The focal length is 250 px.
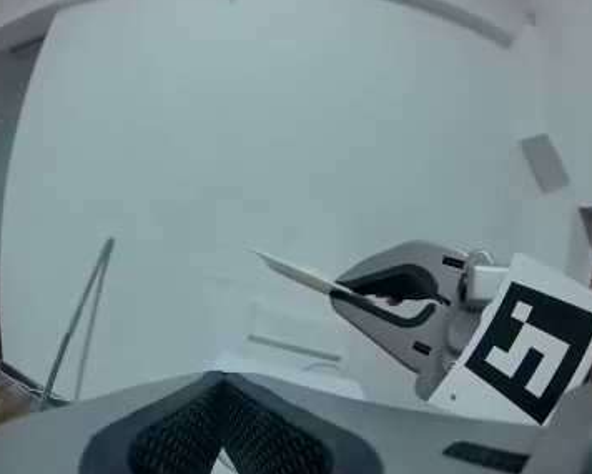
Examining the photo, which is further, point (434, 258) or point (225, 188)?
point (225, 188)

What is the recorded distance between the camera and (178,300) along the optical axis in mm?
772

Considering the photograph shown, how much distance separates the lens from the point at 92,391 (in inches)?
28.77

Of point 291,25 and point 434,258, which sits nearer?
point 434,258

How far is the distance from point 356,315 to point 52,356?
51.51 inches

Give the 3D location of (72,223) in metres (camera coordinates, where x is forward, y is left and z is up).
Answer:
(0.723, 0.855, 0.064)

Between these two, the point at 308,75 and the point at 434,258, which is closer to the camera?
the point at 434,258

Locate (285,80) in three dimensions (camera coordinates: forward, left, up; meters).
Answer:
(0.801, 0.013, 0.533)

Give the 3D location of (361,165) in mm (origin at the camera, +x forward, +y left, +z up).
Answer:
(825, -215, 228)

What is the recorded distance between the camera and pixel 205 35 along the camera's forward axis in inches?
30.40

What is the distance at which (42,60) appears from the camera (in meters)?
0.682

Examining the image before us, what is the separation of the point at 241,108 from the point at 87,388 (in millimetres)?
1315

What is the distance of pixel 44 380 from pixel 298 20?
1941 millimetres

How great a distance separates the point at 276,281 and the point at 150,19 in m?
1.185

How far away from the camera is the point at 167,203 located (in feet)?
2.515

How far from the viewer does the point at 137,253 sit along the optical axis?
756 millimetres

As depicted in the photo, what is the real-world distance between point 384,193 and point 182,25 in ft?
3.236

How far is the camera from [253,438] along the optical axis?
7.7cm

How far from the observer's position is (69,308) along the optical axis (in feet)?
2.365

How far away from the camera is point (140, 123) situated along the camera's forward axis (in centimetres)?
75.2

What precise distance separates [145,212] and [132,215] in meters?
0.056
